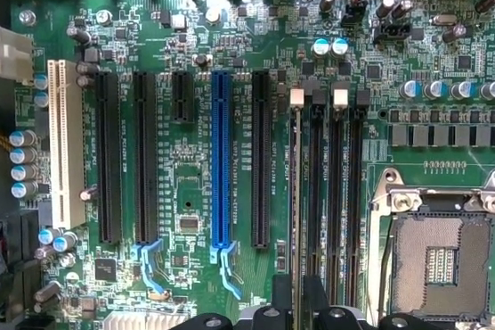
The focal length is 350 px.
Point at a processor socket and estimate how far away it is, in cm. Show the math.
Pixel: (444, 262)
Endpoints: (439, 319), (442, 213)
Span in pixels = √((442 − 439)² + (319 − 213)²) = 106 px
Physical span ≈ 5.7 cm
Depth = focal length × physical span ÷ span in pixels = 350 × 5.7 ÷ 106 = 18.8 cm
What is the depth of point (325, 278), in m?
0.187
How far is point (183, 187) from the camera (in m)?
0.189
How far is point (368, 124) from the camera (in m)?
0.182
